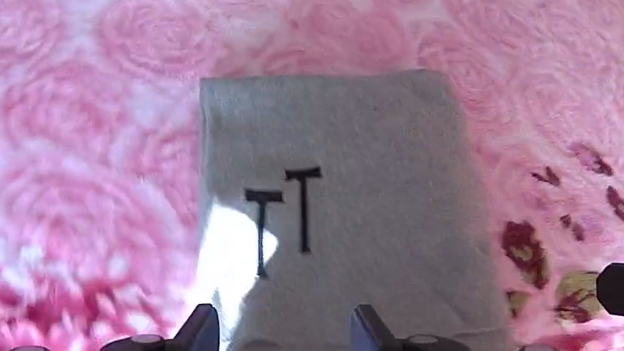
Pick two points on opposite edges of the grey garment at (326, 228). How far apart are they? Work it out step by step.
Physical size ≈ 22.0 cm
Edge pixels: (201, 234), (486, 222)
Size in pixels = √((486 − 201)² + (234 − 222)²) = 285 px
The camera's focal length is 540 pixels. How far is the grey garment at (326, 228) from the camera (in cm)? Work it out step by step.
Depth = focal length × physical size / size in pixels = 540 × 22.0 / 285 = 41.7 cm
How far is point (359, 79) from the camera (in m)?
0.45
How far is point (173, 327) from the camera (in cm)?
35.8
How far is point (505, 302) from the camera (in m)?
0.37
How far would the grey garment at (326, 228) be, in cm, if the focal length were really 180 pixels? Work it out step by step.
Depth = focal length × physical size / size in pixels = 180 × 22.0 / 285 = 13.9 cm
